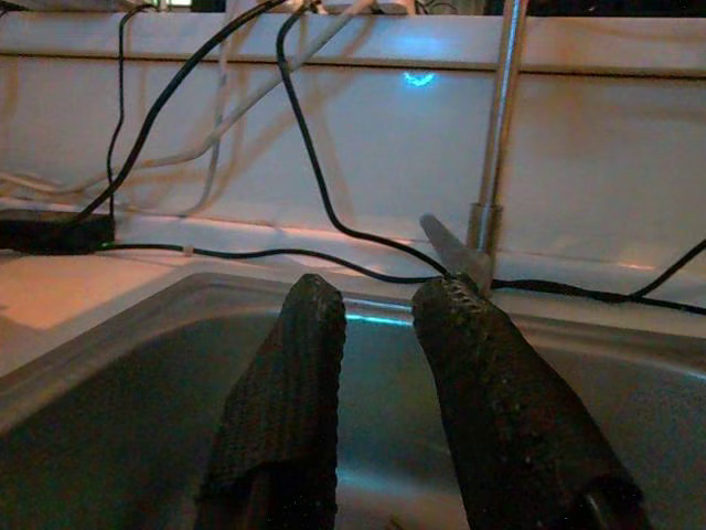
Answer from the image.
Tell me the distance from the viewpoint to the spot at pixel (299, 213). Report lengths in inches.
18.0 inches.

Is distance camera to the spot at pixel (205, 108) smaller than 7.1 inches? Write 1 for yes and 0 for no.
0

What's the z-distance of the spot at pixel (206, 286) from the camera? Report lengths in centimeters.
Roughly 39.9 centimeters.

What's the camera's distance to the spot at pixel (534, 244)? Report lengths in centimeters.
Estimated at 41.5 centimeters.

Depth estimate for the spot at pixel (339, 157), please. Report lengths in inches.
16.6 inches.

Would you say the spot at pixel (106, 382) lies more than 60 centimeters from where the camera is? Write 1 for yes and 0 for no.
0

